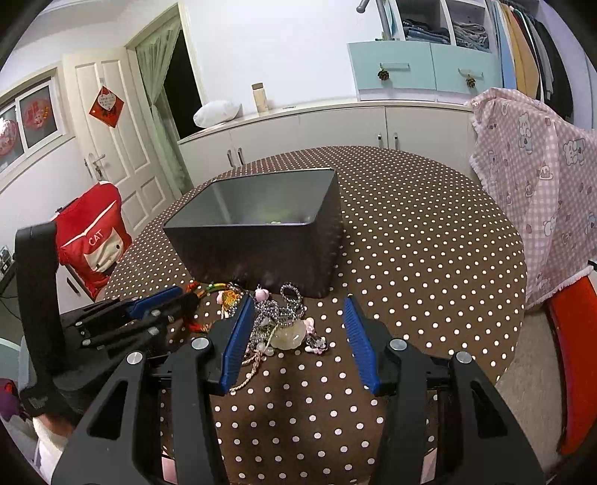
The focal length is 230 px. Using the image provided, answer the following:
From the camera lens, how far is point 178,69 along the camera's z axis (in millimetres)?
1461

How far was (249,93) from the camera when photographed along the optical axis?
1.28 metres

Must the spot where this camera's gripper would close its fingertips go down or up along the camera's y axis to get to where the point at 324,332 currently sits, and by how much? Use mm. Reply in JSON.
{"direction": "down", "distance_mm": 24}

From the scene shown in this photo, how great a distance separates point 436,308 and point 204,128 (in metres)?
1.56

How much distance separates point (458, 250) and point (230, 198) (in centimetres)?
24.2

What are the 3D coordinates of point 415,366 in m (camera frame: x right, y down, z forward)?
(0.039, 0.041, 0.062)

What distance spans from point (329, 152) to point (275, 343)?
413 mm

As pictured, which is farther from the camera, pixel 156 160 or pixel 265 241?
pixel 156 160

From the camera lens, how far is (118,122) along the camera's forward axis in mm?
1284

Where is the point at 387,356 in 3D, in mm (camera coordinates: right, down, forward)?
(32, 41, 72)

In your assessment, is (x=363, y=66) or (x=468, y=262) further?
(x=363, y=66)

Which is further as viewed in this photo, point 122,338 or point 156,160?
point 156,160

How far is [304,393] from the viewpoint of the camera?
0.382 ft

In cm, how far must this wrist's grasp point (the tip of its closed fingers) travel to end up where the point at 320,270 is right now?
3.6

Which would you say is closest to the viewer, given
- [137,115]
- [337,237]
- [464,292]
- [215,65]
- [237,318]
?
[237,318]

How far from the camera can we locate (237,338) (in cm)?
8.4

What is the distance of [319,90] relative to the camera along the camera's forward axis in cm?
116.3

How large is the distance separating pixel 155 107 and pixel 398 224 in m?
2.50

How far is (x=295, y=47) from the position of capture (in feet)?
3.30

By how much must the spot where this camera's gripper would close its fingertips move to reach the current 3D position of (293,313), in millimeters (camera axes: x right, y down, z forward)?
(-4, 11, 21)

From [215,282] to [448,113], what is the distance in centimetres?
100.5

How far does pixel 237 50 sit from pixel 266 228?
63.76 inches

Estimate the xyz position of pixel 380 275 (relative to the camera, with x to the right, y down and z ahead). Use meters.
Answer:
(0.066, 0.026, 0.176)

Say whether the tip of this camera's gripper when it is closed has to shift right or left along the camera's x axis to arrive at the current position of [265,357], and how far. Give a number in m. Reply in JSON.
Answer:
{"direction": "left", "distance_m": 0.023}

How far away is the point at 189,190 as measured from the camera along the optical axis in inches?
91.38

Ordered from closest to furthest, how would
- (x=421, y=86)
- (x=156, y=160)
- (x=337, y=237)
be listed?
(x=337, y=237)
(x=421, y=86)
(x=156, y=160)

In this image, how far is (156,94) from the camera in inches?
60.63
